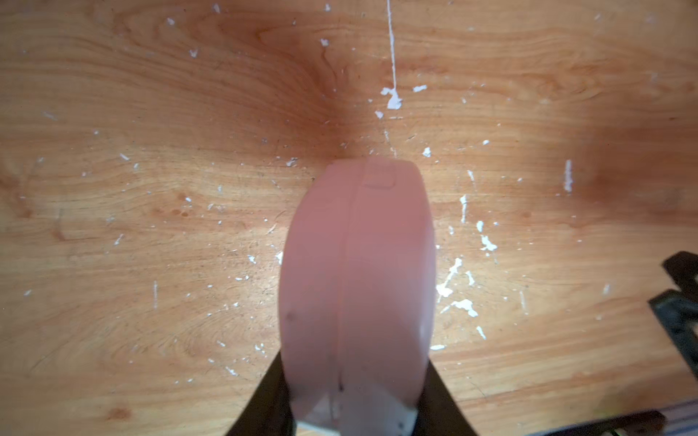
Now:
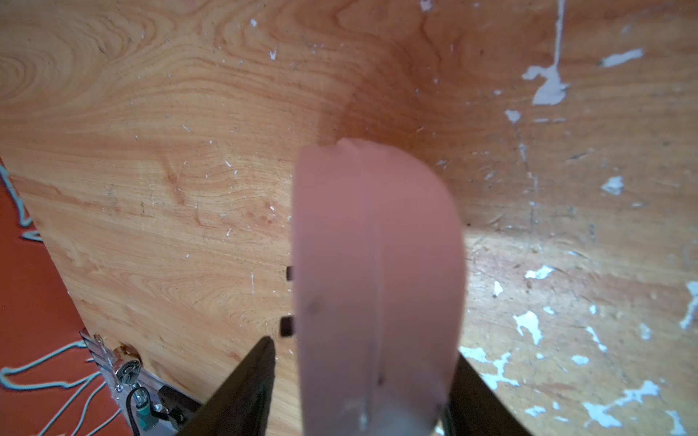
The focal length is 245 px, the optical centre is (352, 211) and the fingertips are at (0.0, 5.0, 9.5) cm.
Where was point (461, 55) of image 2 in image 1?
[348, 76]
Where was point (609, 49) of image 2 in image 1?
[414, 83]
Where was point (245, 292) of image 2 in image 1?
[143, 310]
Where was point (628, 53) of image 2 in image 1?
[421, 86]
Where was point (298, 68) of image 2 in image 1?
[222, 67]
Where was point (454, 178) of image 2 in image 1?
[352, 154]
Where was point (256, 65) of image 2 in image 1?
[171, 59]
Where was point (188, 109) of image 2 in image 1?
[57, 94]
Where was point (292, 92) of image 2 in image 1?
[215, 87]
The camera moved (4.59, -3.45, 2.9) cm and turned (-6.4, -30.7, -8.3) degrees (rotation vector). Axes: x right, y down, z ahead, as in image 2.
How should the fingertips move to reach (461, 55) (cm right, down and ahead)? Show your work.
In image 1: (348, 76)
Lens distortion: small
Corrected for the turn = (348, 76) rotated by (6.4, 30.7, 8.3) degrees = (528, 19)
Shift in x = 528 - 461 = 67 px
Pixels from centre = 528 - 352 = 176 px
Depth = (focal length * move right - pixels from centre * move ahead) / shift = (245 * 4.59 - 176 * 2.9) / 67 = (1124.55 - 510.4) / 67 = 614.15 / 67 = 9.2 cm
Right of the camera ≈ 4.0 cm
Down from the camera ≈ -5.5 cm
Offset = (right, down, depth) - fingertips = (4.0, -5.5, 9.2) - (0.0, 5.0, 9.5) = (4.0, -10.5, -0.3) cm
Between the fingers? no
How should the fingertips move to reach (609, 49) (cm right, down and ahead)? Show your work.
In image 1: (414, 83)
Lens distortion: small, but non-square pixels can throw off triangulation
Depth by eye ≈ 8.3 cm
Right of the camera ≈ 8.8 cm
Down from the camera ≈ -5.2 cm
Offset = (right, down, depth) - fingertips = (8.8, -5.2, 8.3) - (0.0, 5.0, 9.5) = (8.8, -10.2, -1.2) cm
Between the fingers? no
